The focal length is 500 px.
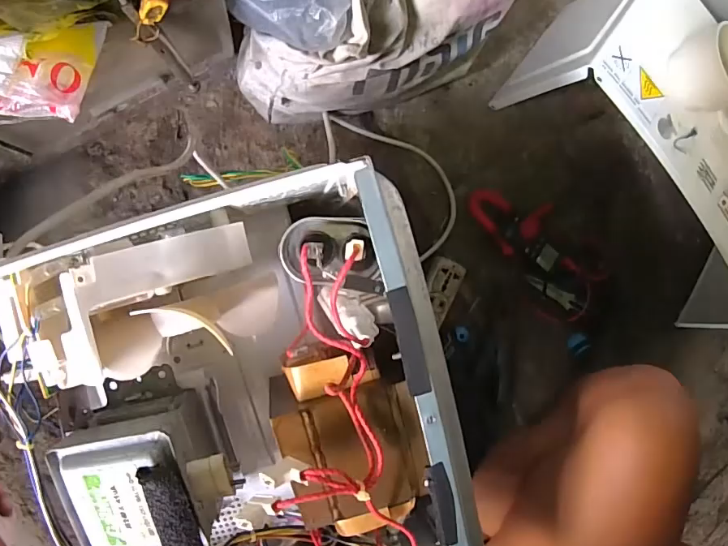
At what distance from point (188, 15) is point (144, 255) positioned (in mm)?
338

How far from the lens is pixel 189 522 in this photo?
0.666 feet

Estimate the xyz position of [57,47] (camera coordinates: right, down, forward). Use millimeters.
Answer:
(-247, -185, 322)

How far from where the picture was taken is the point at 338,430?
235 mm

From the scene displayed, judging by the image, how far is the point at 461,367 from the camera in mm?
691

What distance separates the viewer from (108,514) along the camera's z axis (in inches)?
7.85

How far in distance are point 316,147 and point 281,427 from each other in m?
0.496

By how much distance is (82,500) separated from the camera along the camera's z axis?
0.197 meters

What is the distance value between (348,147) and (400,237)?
1.576 ft

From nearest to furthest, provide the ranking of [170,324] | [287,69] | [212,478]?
[212,478], [170,324], [287,69]

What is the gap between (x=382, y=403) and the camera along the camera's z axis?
0.240 meters

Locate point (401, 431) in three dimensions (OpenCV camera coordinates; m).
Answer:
(0.020, 0.079, 0.242)

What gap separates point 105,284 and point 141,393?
11.2cm

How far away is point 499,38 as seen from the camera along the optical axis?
0.706 m

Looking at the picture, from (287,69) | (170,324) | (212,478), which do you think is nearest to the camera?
(212,478)

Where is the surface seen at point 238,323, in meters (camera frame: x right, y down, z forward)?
(-0.072, 0.030, 0.284)

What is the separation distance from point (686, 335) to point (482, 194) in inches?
20.00

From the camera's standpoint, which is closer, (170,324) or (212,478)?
(212,478)

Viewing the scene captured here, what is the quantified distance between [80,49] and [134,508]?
360mm

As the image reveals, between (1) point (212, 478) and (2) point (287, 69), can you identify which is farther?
(2) point (287, 69)

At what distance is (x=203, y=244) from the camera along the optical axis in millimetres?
237

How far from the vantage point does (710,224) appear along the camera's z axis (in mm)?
509
